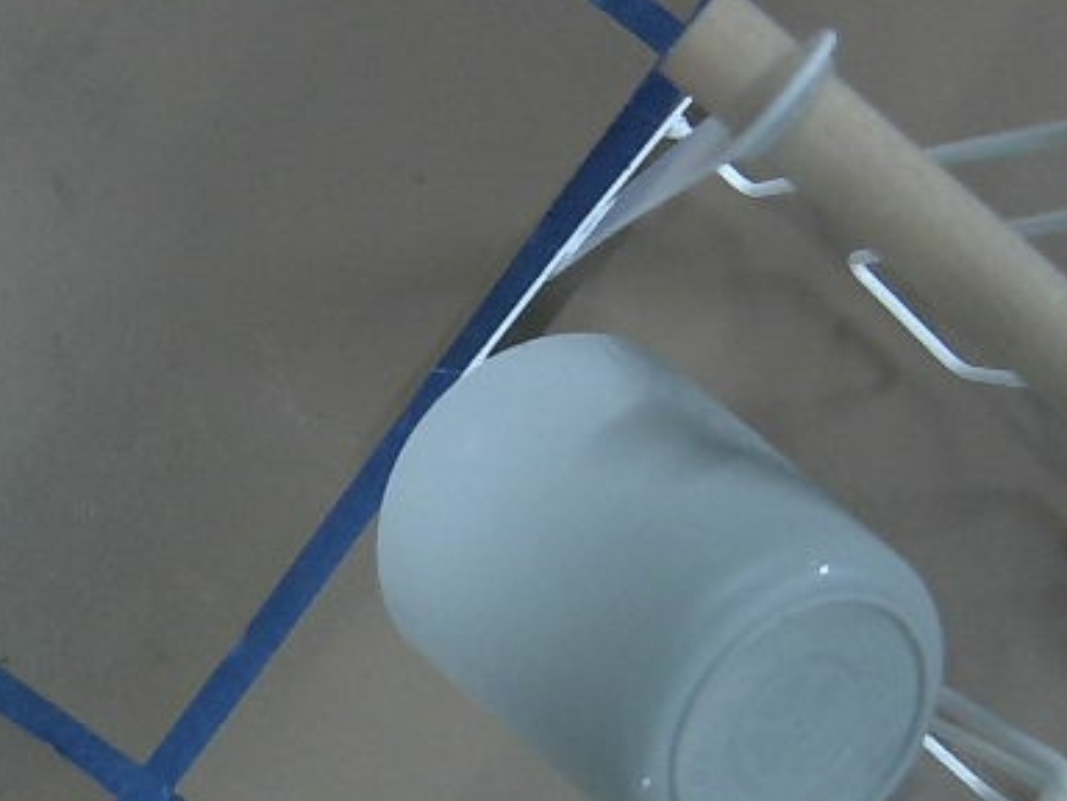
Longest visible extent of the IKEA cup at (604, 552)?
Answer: 9.9 cm
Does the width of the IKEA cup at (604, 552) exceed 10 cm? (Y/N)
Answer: N
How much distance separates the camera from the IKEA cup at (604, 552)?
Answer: 19.3 cm
